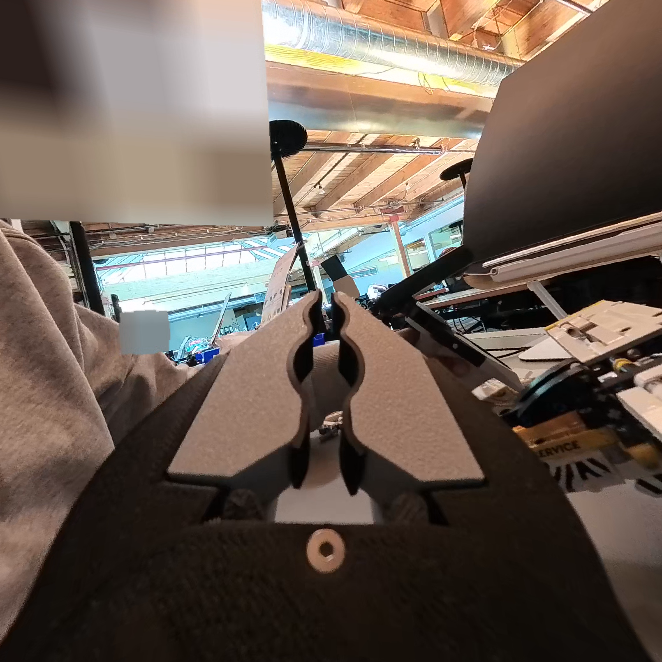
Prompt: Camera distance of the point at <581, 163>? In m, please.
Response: 0.417 m

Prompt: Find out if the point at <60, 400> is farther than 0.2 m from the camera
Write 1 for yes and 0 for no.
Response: 1

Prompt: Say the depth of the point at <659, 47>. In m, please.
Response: 0.377 m

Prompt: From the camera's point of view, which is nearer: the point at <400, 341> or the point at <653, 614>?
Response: the point at <400, 341>

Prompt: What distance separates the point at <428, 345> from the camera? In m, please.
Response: 0.372 m

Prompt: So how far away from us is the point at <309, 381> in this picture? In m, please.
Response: 0.425 m

